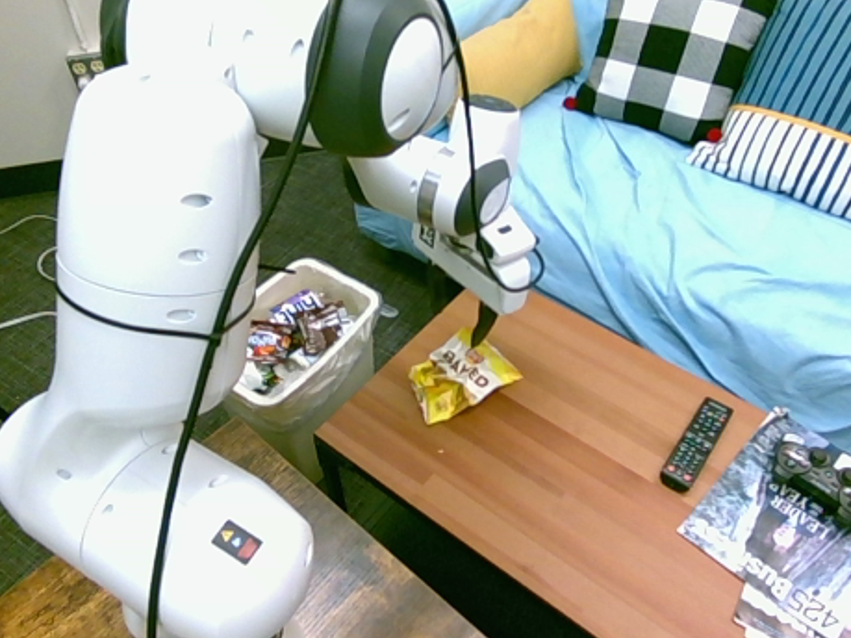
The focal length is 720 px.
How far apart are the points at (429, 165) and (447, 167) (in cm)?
2.1
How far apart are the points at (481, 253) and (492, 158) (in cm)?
13.6
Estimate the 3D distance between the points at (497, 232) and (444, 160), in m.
0.143
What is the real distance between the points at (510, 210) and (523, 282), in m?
0.094
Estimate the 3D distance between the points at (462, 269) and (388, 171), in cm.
21.5
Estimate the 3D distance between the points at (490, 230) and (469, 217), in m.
0.107
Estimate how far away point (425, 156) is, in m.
0.789
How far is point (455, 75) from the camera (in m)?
0.580
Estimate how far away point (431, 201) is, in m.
0.784
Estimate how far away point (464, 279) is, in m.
0.969
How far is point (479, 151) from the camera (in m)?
0.791
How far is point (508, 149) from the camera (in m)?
0.836
